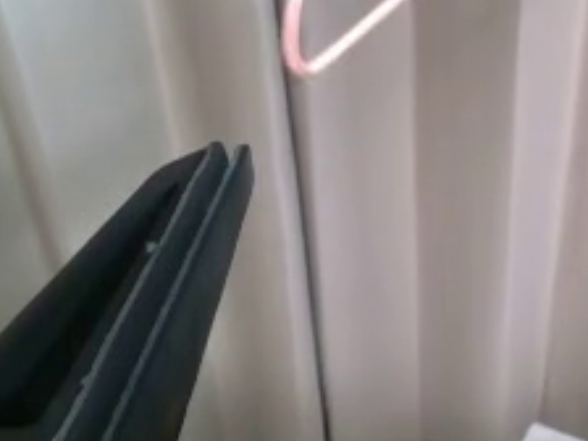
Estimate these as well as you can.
How much farther from the camera is the surface at (521, 161) than the surface at (227, 3)? No need to be exact. Answer in a sentence.
Answer: Seen from the camera, the surface at (521, 161) lies further off than the surface at (227, 3) by about 145mm.
how far is the surface at (24, 169) from the surface at (227, 3) in real life
No need to be exact. Tell me briefly.
Answer: Straight-line distance, the surface at (227, 3) to the surface at (24, 169): 238mm.
What depth does the camera see the surface at (421, 56) at? No need to be exact. Answer in a sentence.
Answer: In camera coordinates, the surface at (421, 56) has a depth of 779mm.
Give the depth of the surface at (56, 195) relative to the camera. No need to be exact. Answer in a sentence.
Answer: The depth of the surface at (56, 195) is 798mm.
How far does the surface at (518, 161) lie from the point of view of this shot? No need to be exact. Answer in a sentence.
Answer: The z-distance from the camera to the surface at (518, 161) is 821mm.
The surface at (24, 169) closer than 1000mm to the lens?
Answer: yes
Please report the distance between the lens and the surface at (116, 116). No need to be exact. Answer in a sentence.
Answer: The range from the camera to the surface at (116, 116) is 785mm.
